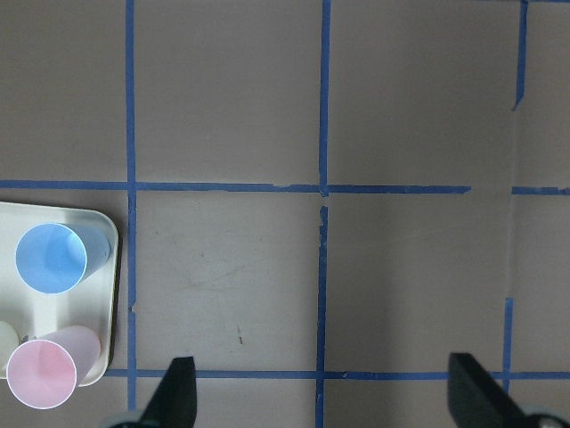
The point at (429, 160) — depth?
=> About 51.7 cm from the camera.
Please report the distance between the lens and the point at (214, 124).
=> The camera is 51.1 cm from the point at (214, 124).
Taking 30 cm as the threshold, is the point at (86, 122) beyond it from the camera?
=> Yes.
